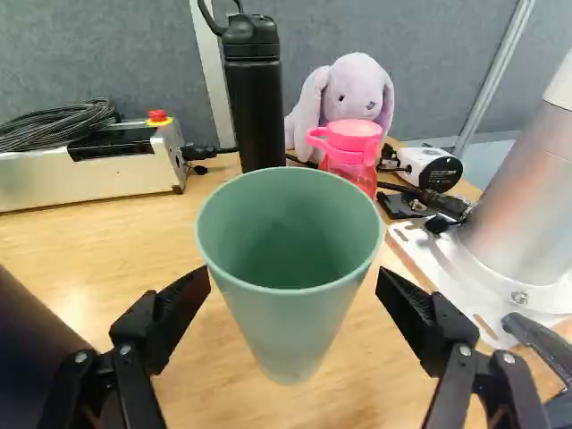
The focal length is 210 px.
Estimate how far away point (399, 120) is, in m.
0.691
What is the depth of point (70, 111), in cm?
40.7
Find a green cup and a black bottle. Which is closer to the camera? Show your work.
Green cup: pixel (289, 236), depth ≈ 16.8 cm
Black bottle: pixel (251, 44), depth ≈ 23.0 cm
Comparison: 16.8 < 23.0
Closer: green cup
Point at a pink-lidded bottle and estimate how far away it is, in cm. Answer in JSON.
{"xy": [349, 142], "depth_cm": 18.5}
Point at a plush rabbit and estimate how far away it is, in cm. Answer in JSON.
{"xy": [352, 88], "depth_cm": 35.4}
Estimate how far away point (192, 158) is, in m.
0.413
